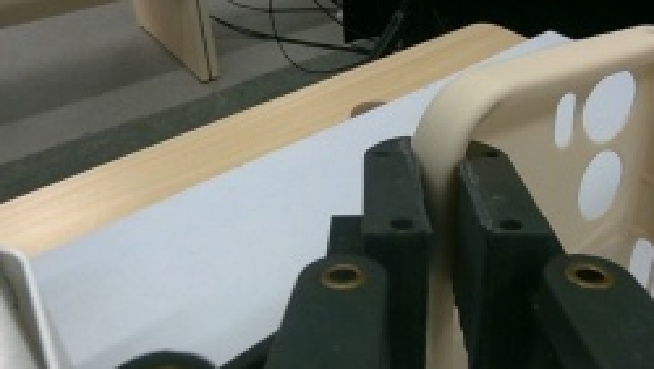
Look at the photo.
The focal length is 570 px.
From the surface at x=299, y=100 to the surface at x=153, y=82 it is 1.46 m.
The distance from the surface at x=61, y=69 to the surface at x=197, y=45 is 0.53 m.
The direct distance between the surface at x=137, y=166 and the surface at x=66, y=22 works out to 2.08 m.
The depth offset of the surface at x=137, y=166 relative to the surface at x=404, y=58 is -0.13 m.
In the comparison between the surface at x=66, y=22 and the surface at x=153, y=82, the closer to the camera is the surface at x=153, y=82.
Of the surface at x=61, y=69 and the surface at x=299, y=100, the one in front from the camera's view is the surface at x=299, y=100.
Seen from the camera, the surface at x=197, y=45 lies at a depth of 1.81 m.
